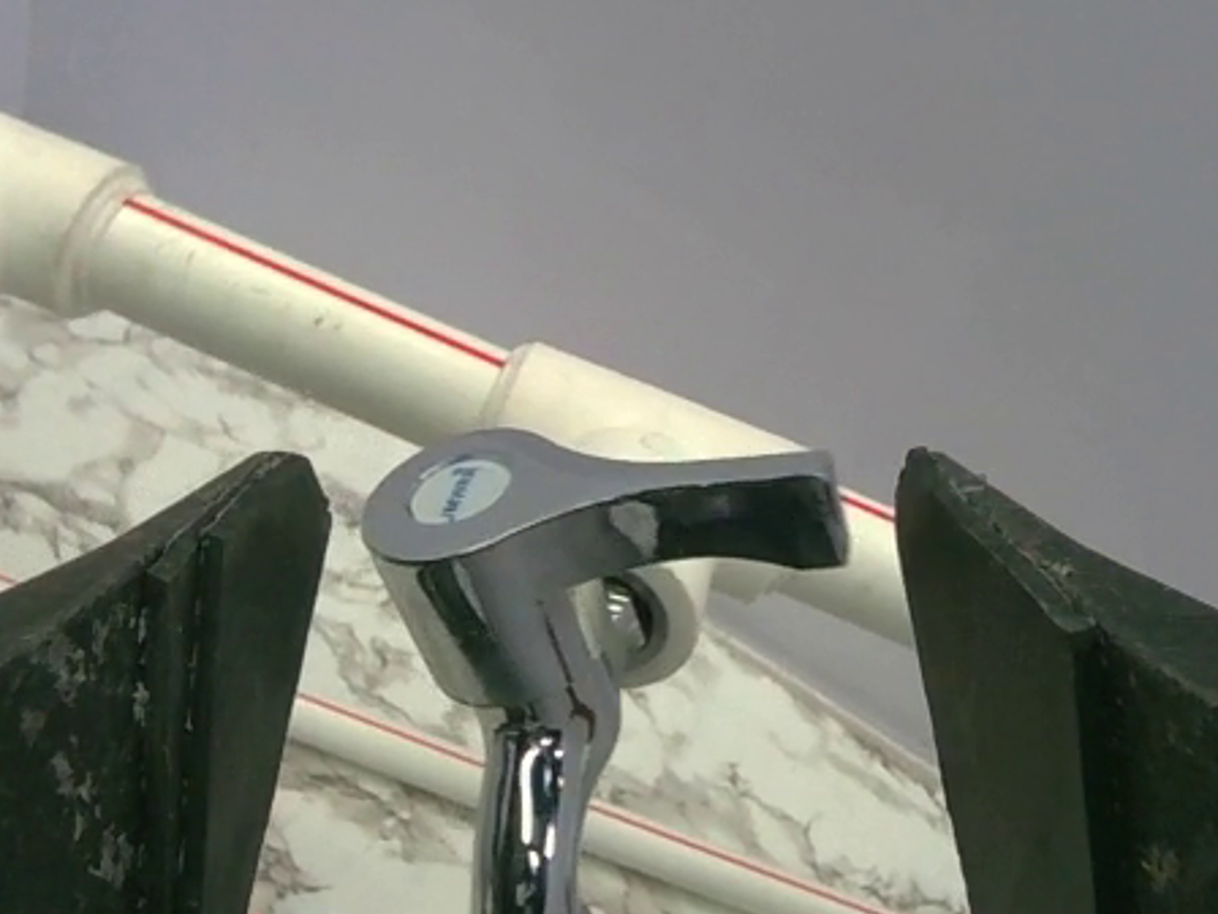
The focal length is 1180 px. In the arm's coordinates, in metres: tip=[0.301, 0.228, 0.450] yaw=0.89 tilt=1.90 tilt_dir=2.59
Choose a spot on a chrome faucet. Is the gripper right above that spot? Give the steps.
Chrome faucet: at (509, 523)
Going straight down, the gripper lands at: (579, 542)
Offset right in the picture ≈ -0.009 m
Offset up in the picture ≈ 0.000 m
Picture right, in the arm's axes = (cos(yaw), sin(yaw)) = (cos(0.89), sin(0.89)) = (0.629, 0.777)
Picture up, in the arm's axes = (-sin(yaw), cos(yaw)) = (-0.777, 0.629)
Move = offset right · picture right + offset up · picture up = -0.009 · (0.629, 0.777) + 0.000 · (-0.777, 0.629) = (-0.006, -0.007) m
New position = tip + move = (0.301, 0.228) + (-0.006, -0.007) = (0.295, 0.221) m
Length of the move = √((-0.006)² + (-0.007)²) = 0.009 m
Lined up (within 0.02 m)? 0.009 < 0.02, so yes
